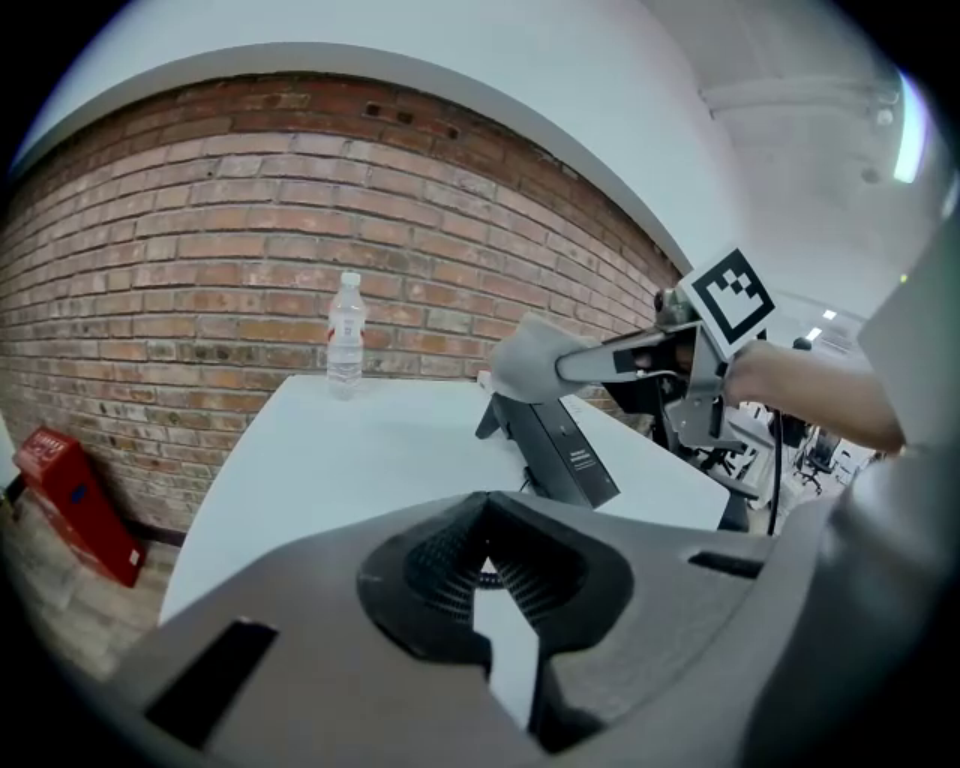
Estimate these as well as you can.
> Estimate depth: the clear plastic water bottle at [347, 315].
33.7 centimetres
